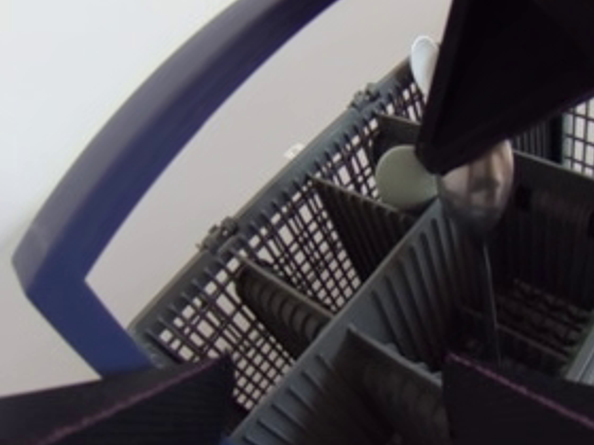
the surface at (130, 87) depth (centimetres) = 59
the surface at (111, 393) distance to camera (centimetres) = 7
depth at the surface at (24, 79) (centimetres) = 51
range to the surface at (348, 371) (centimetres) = 18
